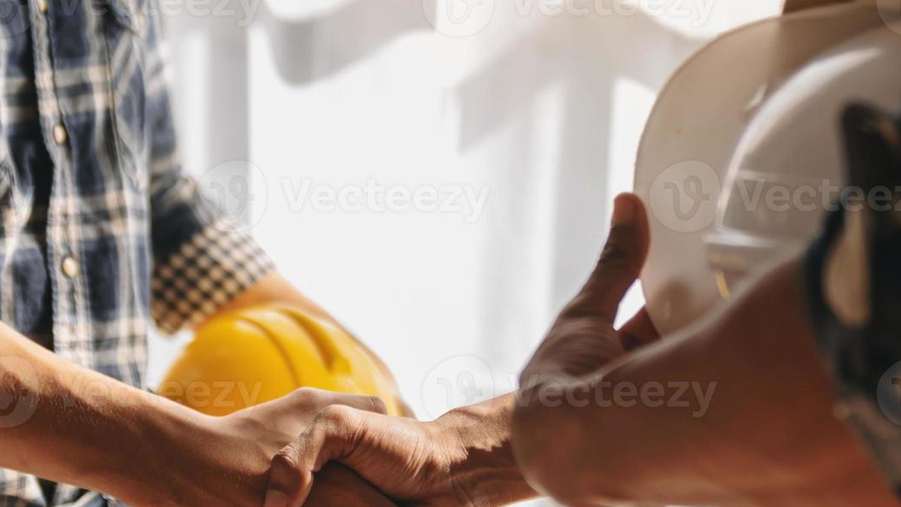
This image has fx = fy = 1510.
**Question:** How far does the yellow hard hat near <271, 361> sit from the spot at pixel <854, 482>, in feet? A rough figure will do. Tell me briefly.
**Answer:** Around 2ft.

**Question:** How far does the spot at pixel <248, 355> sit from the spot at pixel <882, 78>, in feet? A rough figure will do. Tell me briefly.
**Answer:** Around 2ft.

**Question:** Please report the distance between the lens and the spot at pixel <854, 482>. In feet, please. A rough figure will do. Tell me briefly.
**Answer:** Maybe 2ft.

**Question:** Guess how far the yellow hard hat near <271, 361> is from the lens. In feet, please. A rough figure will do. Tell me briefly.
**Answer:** That's 4ft.

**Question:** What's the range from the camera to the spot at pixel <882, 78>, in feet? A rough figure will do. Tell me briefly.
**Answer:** Approximately 2ft.

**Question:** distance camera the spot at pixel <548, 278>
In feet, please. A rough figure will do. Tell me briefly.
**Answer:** Around 5ft.

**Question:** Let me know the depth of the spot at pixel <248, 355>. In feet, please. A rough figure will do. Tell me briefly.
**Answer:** 4ft from the camera.

